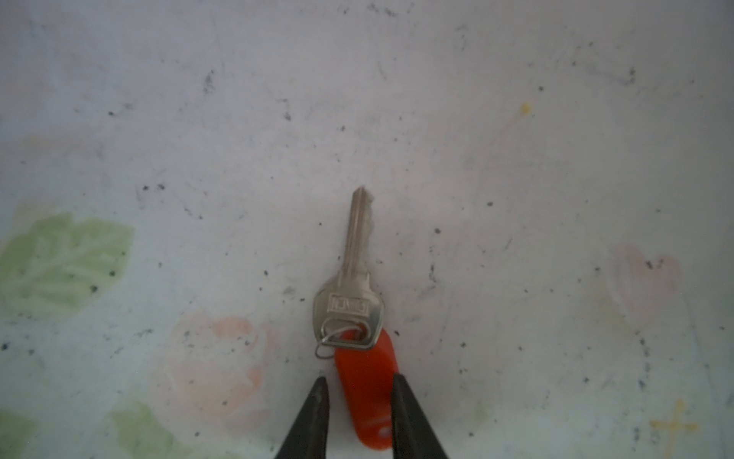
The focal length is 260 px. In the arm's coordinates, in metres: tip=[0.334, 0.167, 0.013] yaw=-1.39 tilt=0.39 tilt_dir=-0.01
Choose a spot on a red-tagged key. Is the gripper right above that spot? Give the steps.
Red-tagged key: at (365, 368)
Spot straight below the gripper: (356, 390)
Offset right in the picture ≈ 0.003 m
Offset up in the picture ≈ 0.008 m
Picture right, in the arm's axes = (cos(yaw), sin(yaw)) = (cos(-1.39), sin(-1.39)) = (0.180, -0.984)
Picture up, in the arm's axes = (-sin(yaw), cos(yaw)) = (0.984, 0.180)
Move = offset right × picture right + offset up × picture up = 0.003 × (0.180, -0.984) + 0.008 × (0.984, 0.180) = (0.008, -0.002) m
New position = tip + move = (0.334, 0.167) + (0.008, -0.002) = (0.342, 0.165) m
Distance to move = √(0.008² + (-0.002)²) = 0.008 m
Lined up (within 0.02 m)? 0.008 < 0.02, so yes
